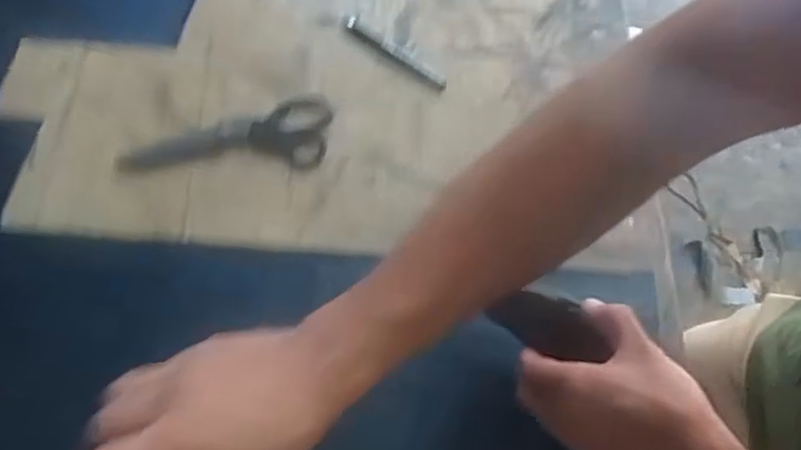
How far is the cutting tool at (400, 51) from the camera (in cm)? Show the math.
Edges: (342, 18), (446, 84)
True span across the line of sight ≈ 12.5 cm
Span in the image = √((446 − 342)² + (84 − 18)²) = 123 px
Focal length ≈ 590 px
Depth = focal length × true span / span in the image = 590 × 12.5 / 123 = 60.0 cm
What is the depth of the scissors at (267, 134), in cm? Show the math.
Edges: (118, 157), (325, 154)
True span across the line of sight ≈ 19.8 cm
Span in the image = √((325 − 118)² + (157 − 154)²) = 207 px
Depth = focal length × true span / span in the image = 590 × 19.8 / 207 = 56.4 cm
